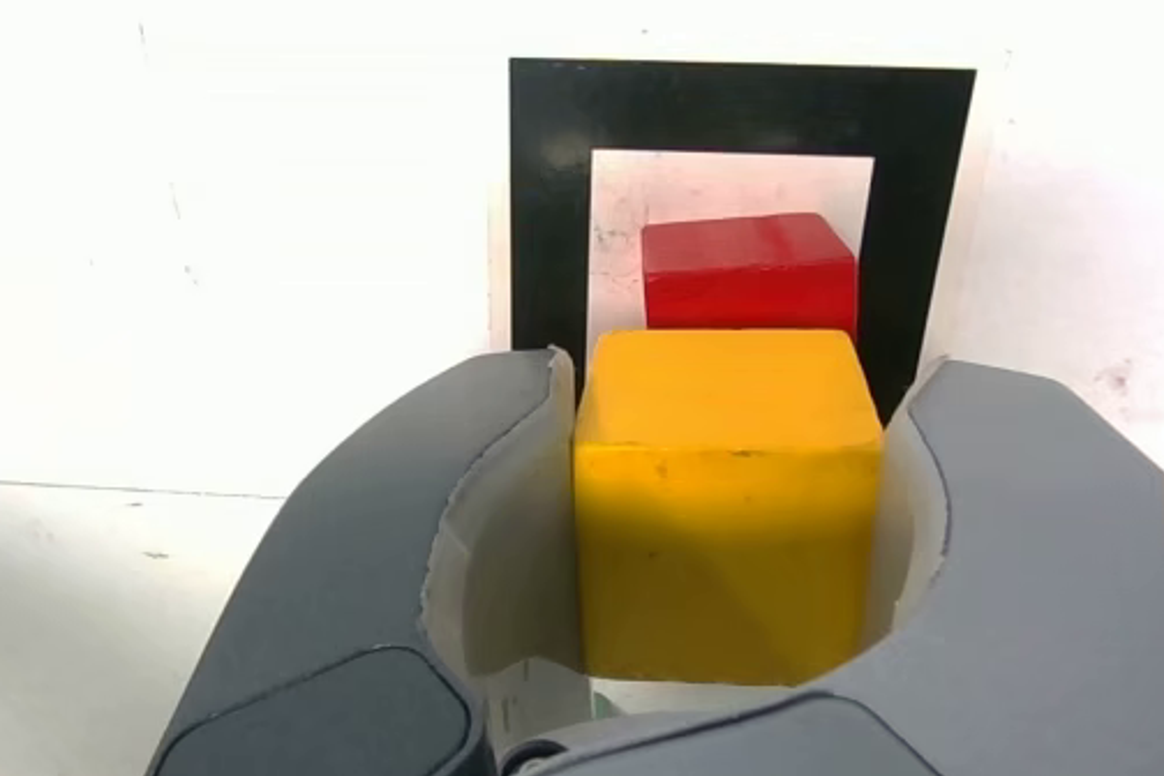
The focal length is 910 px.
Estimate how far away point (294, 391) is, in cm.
22.8
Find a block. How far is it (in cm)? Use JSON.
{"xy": [730, 273], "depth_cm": 16.7}
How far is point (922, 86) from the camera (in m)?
0.188
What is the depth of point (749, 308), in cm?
16.7
